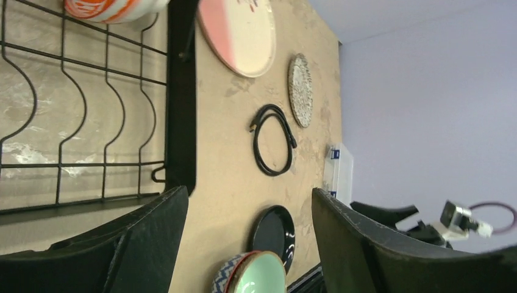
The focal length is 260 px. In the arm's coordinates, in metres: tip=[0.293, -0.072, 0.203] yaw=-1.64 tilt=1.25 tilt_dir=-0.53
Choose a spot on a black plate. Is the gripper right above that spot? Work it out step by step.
Black plate: at (274, 228)
Spot straight below the gripper: (98, 192)
Error right in the image ~ 0.322 m
Error up in the image ~ -0.063 m
Image right, in the arm's axes = (cos(yaw), sin(yaw)) = (cos(-1.64), sin(-1.64)) = (-0.069, -0.998)
Image up, in the arm's axes = (-sin(yaw), cos(yaw)) = (0.998, -0.069)
Move = error right * image right + error up * image up = 0.322 * (-0.069, -0.998) + (-0.063) * (0.998, -0.069) = (-0.085, -0.317) m
Target = tip + move = (0.293, -0.072) + (-0.085, -0.317) = (0.208, -0.389) m
Distance to move = sqrt((-0.085)**2 + (-0.317)**2) = 0.328 m
Lined up (within 0.02 m)? 0.328 >= 0.02, so no
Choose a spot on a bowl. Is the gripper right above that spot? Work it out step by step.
Bowl: at (259, 276)
Spot straight below the gripper: (98, 192)
Error right in the image ~ 0.214 m
Error up in the image ~ -0.118 m
Image right, in the arm's axes = (cos(yaw), sin(yaw)) = (cos(-1.64), sin(-1.64)) = (-0.069, -0.998)
Image up, in the arm's axes = (-sin(yaw), cos(yaw)) = (0.998, -0.069)
Move = error right * image right + error up * image up = 0.214 * (-0.069, -0.998) + (-0.118) * (0.998, -0.069) = (-0.133, -0.205) m
Target = tip + move = (0.293, -0.072) + (-0.133, -0.205) = (0.160, -0.277) m
Distance to move = sqrt((-0.133)**2 + (-0.205)**2) = 0.244 m
Lined up (within 0.02 m)? 0.244 >= 0.02, so no
